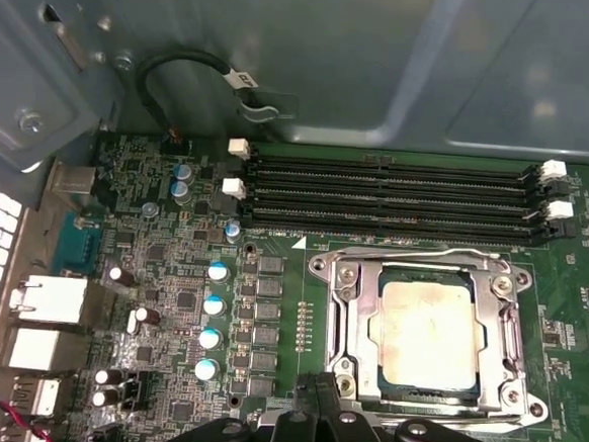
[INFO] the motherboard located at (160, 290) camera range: 17.8 centimetres.
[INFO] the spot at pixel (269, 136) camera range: 20.4 centimetres.
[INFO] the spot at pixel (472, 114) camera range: 17.8 centimetres.
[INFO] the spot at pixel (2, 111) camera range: 12.0 centimetres.
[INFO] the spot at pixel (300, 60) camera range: 15.7 centimetres.
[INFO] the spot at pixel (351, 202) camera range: 19.3 centimetres.
